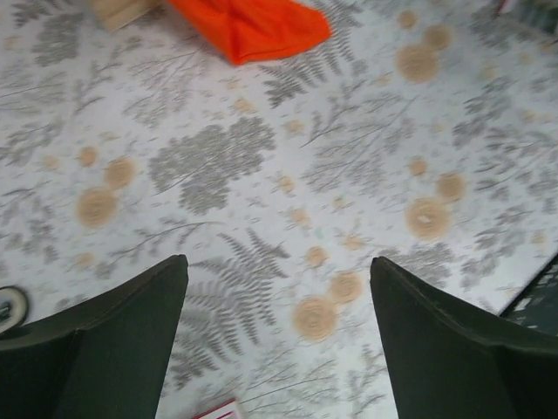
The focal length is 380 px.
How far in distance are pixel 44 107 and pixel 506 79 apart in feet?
1.621

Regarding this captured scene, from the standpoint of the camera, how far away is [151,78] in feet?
1.317

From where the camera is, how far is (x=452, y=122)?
388mm

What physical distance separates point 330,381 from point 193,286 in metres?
0.152

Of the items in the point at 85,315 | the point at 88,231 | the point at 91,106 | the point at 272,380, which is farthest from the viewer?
the point at 91,106

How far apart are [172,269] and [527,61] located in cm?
45.2

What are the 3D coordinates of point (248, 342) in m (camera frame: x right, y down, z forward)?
(-0.027, 0.121, 0.341)

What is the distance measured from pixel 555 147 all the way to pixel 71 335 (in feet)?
1.508

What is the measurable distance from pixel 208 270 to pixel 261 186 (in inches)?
3.77

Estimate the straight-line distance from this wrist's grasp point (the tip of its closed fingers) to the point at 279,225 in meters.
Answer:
0.216

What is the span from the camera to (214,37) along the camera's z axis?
37.2 centimetres

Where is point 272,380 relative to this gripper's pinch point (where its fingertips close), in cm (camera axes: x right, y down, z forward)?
(-0.6, 13.3, 18.4)

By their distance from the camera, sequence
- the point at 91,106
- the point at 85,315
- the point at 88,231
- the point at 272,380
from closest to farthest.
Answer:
the point at 85,315
the point at 272,380
the point at 88,231
the point at 91,106

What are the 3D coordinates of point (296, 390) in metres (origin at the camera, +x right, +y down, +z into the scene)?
(0.016, 0.162, 0.331)

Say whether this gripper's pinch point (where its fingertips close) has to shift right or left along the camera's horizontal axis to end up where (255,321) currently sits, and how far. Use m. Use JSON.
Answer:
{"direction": "left", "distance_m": 0.022}

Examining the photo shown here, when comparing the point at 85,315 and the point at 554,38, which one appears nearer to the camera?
the point at 85,315

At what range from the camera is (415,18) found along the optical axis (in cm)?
41.7

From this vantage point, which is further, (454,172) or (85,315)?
(454,172)

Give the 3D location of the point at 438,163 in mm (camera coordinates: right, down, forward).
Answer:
(162, -46, 378)

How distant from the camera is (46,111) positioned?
0.394m

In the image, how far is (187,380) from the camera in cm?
33.4

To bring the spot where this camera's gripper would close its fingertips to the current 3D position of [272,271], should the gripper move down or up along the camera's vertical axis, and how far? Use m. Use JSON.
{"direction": "down", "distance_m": 0.039}

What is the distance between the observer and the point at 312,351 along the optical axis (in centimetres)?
33.9

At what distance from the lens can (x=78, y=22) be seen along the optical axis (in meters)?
0.418

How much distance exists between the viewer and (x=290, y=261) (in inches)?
14.06

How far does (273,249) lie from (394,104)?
198mm
